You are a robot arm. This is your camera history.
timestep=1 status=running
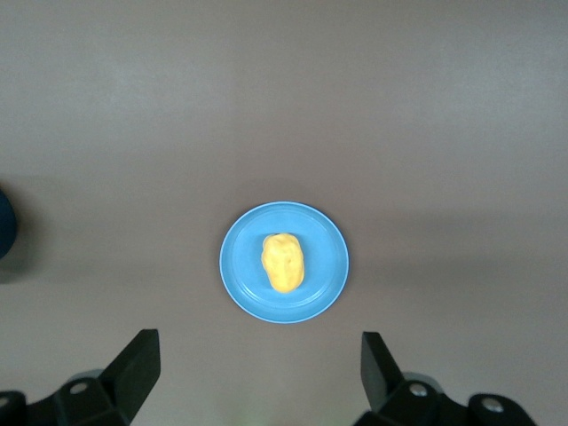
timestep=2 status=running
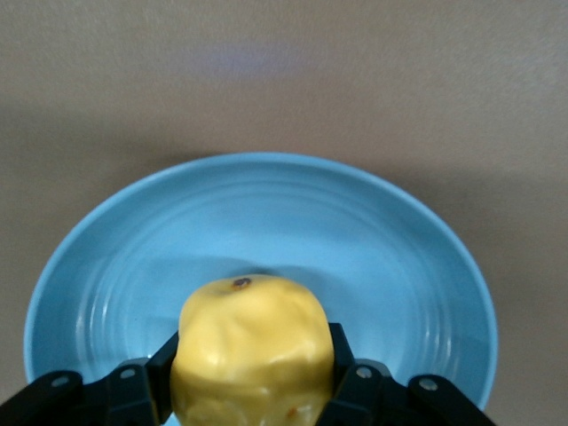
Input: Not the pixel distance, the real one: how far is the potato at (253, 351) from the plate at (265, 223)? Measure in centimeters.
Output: 5.2
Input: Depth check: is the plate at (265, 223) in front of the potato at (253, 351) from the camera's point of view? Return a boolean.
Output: False
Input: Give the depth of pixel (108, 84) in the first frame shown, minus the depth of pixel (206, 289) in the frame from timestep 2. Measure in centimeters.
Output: 36.5
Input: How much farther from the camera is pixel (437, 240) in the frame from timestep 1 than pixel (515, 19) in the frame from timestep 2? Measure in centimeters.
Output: 40.9
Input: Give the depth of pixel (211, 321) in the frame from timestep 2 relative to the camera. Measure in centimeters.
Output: 11.8
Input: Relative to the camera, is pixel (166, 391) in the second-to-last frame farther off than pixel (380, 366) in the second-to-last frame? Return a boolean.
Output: True
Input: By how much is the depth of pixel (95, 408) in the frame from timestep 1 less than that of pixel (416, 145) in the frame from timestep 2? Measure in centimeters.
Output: 4.4
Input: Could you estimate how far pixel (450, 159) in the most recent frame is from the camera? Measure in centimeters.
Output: 14.4
